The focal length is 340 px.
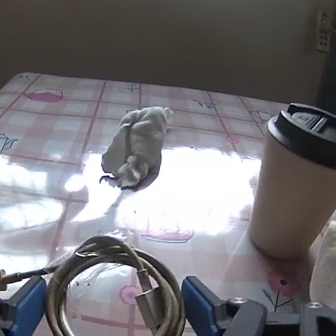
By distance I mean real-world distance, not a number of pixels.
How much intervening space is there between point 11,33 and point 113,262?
1110 mm

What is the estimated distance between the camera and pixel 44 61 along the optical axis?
1083 millimetres

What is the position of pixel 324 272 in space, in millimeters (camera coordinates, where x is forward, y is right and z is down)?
(158, 82, 50)

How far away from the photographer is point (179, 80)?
3.999 feet

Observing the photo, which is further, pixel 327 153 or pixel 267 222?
pixel 267 222

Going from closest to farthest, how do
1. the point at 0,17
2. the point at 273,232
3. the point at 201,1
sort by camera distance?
the point at 273,232 → the point at 0,17 → the point at 201,1

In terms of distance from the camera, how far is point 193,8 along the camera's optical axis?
3.586ft

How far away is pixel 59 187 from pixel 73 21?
897mm

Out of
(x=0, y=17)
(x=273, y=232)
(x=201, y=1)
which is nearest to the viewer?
(x=273, y=232)

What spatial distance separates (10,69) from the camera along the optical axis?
42.05 inches

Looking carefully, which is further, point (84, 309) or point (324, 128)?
point (324, 128)

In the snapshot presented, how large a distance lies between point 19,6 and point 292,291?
111.6cm

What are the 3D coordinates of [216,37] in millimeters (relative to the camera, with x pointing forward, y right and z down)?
(1156, 181, -465)

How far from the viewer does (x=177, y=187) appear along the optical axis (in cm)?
36.4

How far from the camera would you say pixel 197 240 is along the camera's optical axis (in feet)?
0.980

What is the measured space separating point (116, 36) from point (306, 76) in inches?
29.81

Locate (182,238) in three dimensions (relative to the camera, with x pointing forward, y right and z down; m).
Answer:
(0.299, 0.013, 0.062)

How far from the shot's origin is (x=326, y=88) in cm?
128.8

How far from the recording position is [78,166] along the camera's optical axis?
1.195ft

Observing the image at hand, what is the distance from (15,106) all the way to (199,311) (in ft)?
1.501

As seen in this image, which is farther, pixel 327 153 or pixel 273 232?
pixel 273 232

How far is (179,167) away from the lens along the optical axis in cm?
39.9

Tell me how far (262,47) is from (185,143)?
36.29 inches
